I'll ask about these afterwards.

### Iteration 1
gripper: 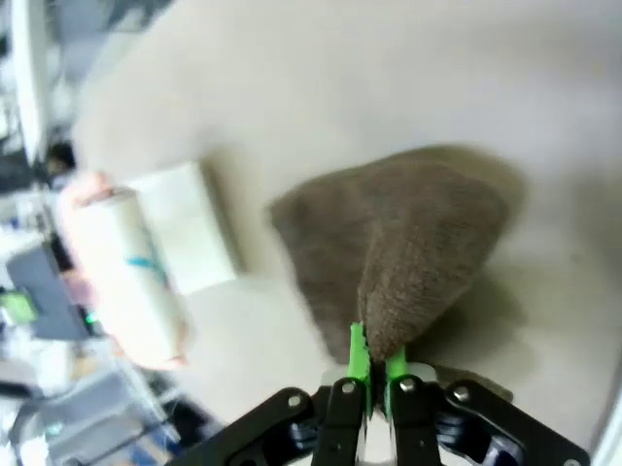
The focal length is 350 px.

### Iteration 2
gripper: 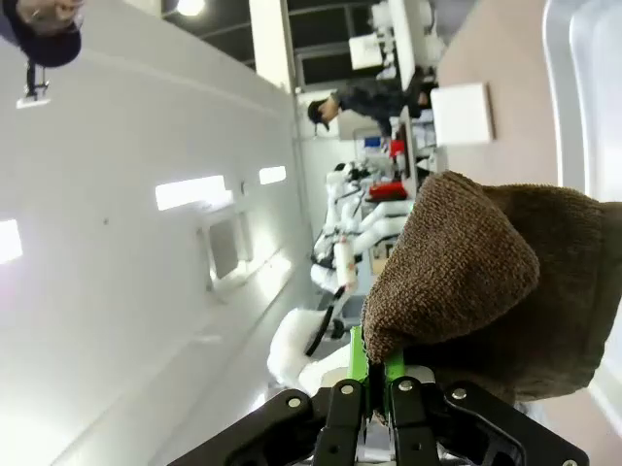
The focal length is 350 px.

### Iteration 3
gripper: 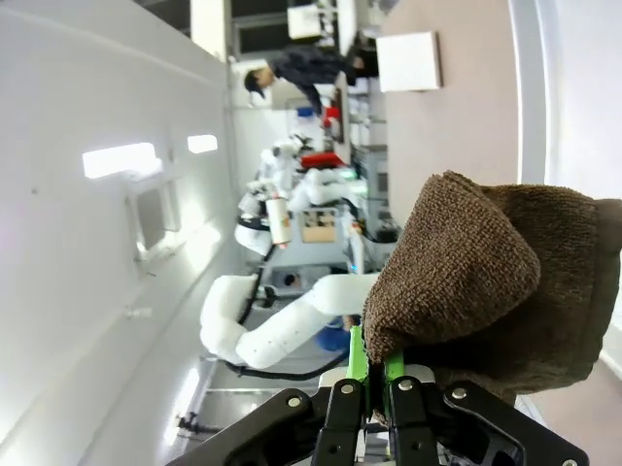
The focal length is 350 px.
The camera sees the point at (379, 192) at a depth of 2282 millimetres.
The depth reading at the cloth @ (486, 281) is 95 millimetres.
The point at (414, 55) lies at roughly 538 millimetres from the camera.
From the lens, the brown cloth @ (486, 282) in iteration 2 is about 97 millimetres away.
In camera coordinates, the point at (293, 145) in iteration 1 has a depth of 207 millimetres.
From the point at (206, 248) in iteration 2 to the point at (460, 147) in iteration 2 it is 2517 millimetres.
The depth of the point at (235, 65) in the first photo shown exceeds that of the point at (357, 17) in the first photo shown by 67 millimetres.
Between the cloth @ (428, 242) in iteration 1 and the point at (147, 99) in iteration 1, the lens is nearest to the cloth @ (428, 242) in iteration 1.
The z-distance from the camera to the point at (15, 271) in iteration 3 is 1372 millimetres.
